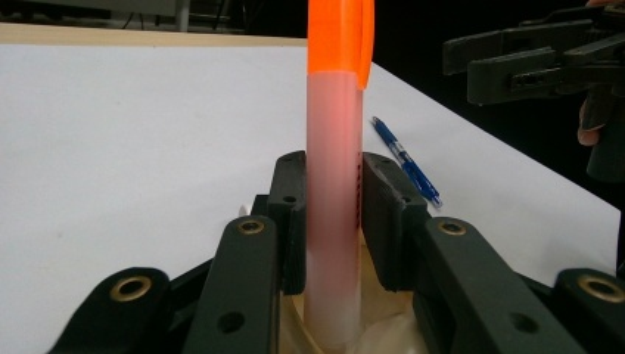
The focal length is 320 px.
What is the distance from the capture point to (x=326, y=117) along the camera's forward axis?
0.080 m

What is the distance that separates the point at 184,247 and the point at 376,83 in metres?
0.431

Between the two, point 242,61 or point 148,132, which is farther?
point 242,61

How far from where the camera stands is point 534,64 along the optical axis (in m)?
0.167

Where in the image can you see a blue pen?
[406,161]

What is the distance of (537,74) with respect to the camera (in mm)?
167

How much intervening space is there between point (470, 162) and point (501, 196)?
6.1 cm

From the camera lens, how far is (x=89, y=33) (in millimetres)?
383

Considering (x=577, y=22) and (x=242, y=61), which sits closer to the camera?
(x=577, y=22)

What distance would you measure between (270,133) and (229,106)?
53 millimetres

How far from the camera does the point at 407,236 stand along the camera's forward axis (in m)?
0.073

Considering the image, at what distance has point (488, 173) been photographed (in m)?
0.400

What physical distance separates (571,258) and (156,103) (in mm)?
418

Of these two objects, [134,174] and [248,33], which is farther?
[248,33]

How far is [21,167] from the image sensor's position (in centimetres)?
18.9

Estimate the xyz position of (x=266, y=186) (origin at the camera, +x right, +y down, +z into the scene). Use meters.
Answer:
(-0.036, 0.007, 0.247)

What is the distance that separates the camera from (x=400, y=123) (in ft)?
1.414

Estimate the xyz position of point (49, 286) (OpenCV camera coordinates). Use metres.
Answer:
(-0.121, 0.051, 0.146)

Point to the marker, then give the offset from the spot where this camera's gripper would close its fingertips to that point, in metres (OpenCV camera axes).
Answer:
[335, 170], offset (-0.004, -0.004, -0.032)
